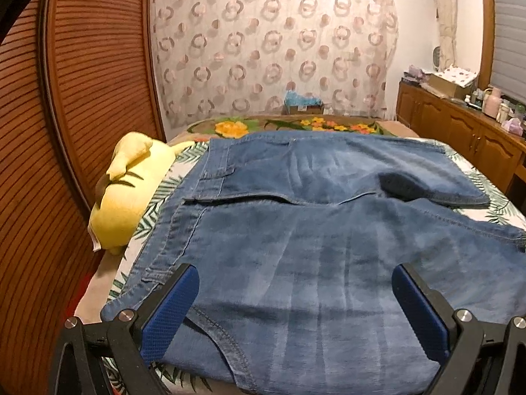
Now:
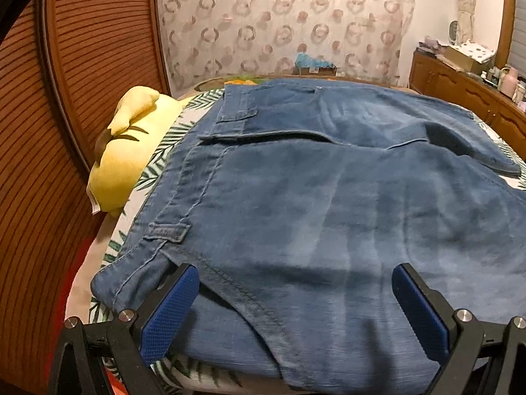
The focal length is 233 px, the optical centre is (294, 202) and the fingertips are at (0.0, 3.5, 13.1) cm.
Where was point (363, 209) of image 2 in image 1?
[308, 261]
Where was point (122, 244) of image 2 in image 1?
[124, 283]
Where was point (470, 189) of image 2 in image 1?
[414, 234]
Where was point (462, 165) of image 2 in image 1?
[409, 212]
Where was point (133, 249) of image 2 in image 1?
[133, 288]
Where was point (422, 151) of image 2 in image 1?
[369, 204]
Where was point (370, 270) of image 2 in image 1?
[308, 309]
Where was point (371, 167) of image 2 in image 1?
[320, 223]
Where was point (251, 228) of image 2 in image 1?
[220, 276]
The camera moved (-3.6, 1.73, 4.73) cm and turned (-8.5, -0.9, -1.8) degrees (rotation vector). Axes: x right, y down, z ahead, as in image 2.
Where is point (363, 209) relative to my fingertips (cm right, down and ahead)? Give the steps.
Match in image 1: (308, 261)
Lens distortion: small
With the camera's turn undone = (308, 261) rotated by (8.5, 0.9, 1.8) degrees = (310, 226)
Shift in x = 310 − 363 = -53 px
Pixels from centre = 310 − 294 = 16 px
Depth = (focal length × move right − pixels from centre × move ahead) ÷ shift = (233 × (-3.6) − 16 × 4.73) ÷ (-53) = (-838.8 − 75.68) ÷ (-53) = -914.48 ÷ (-53) = 17.3 cm
Right of the camera ≈ 5.3 cm
Down from the camera ≈ 0.6 cm
From the fingertips = (right, down, depth) − fingertips = (5.3, 0.6, 17.3) − (0.0, 3.5, 13.1) = (5.3, -2.9, 4.2) cm
Would the fingertips close on that exact spot? no
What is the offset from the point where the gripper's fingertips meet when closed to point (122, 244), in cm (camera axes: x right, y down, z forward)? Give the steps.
Match in image 1: (124, 283)
Lens distortion: too large to triangulate
Estimated depth ≈ 16.6 cm
Right of the camera ≈ -15.6 cm
Down from the camera ≈ 3.8 cm
From the fingertips = (right, down, depth) − fingertips = (-15.6, 3.8, 16.6) − (0.0, 3.5, 13.1) = (-15.6, 0.3, 3.5) cm
Would the fingertips close on that exact spot? no
